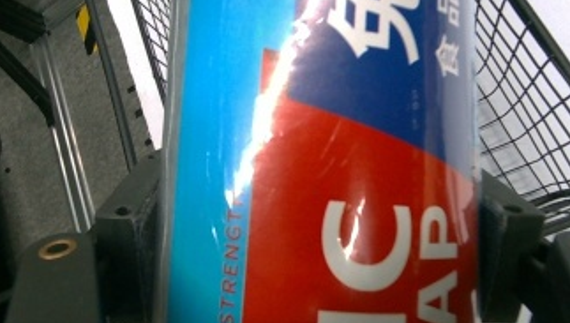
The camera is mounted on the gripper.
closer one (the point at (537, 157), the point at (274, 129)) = point at (274, 129)
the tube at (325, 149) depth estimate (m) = 0.058
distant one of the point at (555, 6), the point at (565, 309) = point at (555, 6)
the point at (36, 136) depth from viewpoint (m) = 1.130
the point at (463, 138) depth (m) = 0.067
